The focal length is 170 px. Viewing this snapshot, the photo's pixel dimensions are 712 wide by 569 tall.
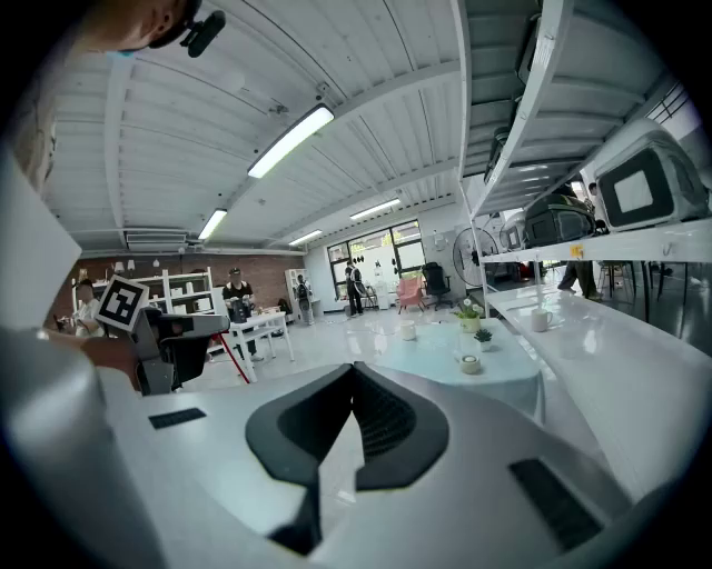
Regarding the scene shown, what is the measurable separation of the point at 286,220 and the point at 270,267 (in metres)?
1.95

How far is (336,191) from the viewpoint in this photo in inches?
126.54

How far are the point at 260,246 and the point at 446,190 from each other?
5783 mm

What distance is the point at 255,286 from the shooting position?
4.75 metres

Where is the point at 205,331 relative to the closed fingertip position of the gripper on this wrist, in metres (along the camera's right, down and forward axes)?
(-0.196, 0.016, 0.069)

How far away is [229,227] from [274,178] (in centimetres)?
212.7

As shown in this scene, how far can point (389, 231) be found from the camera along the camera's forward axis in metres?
4.99

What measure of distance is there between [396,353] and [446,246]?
4.11 m

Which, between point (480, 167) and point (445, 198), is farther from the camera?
point (445, 198)

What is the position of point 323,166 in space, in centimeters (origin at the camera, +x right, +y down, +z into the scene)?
(-52.3, -181.2, 232.5)

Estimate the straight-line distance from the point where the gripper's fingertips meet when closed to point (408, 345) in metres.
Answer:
0.86

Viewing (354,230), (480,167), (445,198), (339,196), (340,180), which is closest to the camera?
(480,167)

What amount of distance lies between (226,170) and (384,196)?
10.801 feet

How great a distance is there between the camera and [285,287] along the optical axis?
557.3cm

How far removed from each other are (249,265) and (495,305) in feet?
18.84

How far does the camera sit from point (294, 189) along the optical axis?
2.79 meters

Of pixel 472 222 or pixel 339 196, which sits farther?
pixel 339 196

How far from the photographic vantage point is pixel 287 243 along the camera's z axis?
5.26 meters

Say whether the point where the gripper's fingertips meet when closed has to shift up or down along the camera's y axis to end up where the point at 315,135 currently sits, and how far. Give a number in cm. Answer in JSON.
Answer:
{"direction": "up", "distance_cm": 167.1}

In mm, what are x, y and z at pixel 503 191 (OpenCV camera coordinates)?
(969, -588, 817)

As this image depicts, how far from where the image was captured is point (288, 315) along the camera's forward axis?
5.33m

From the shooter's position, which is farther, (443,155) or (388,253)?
(388,253)

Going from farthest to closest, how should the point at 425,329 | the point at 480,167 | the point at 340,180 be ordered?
the point at 340,180 > the point at 480,167 > the point at 425,329

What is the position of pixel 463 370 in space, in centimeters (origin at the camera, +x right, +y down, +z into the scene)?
(38.0, 32.0, 49.6)

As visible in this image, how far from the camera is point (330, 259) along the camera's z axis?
574.6 centimetres

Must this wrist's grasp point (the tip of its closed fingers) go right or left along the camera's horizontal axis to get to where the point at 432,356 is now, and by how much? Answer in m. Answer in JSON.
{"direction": "right", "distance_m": 0.346}

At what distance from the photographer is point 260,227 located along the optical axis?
399.9 cm
